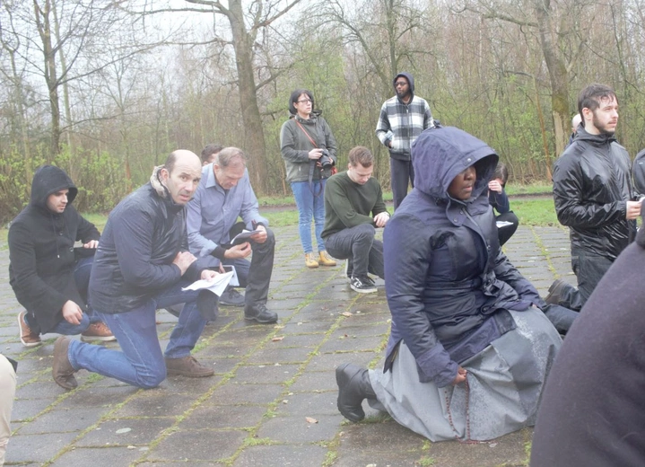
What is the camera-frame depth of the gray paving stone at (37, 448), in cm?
431.2
